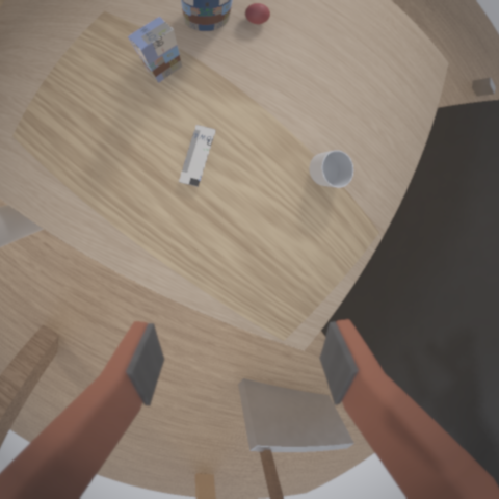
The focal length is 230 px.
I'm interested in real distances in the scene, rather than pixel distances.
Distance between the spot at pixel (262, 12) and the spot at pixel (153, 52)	186 mm
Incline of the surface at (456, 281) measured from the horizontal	90 deg
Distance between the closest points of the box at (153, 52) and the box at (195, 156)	94 mm
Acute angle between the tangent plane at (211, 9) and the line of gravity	0 deg
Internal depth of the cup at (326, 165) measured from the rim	42 mm
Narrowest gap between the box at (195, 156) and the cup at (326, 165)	149 mm
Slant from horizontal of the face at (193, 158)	0 deg
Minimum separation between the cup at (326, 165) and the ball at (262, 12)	237 mm
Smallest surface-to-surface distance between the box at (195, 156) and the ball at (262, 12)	201 mm
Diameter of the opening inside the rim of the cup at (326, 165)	51 mm
